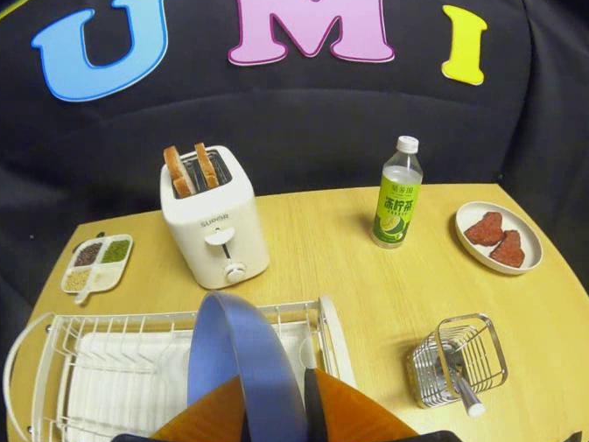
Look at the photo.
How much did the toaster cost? I can't tell the toaster's price from the photo.
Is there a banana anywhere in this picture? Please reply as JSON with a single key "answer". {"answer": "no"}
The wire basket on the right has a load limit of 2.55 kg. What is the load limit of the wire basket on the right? The wire basket's load limit is 2.55 kg.
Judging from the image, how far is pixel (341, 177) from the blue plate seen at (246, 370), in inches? 25.4 inches
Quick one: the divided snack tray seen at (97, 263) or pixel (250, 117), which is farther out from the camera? Pixel (250, 117)
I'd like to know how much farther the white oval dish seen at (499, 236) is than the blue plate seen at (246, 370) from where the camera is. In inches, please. 14.4 inches
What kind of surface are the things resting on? They are on a light wood-coloured tabletop.
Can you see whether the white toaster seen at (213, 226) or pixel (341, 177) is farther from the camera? Pixel (341, 177)
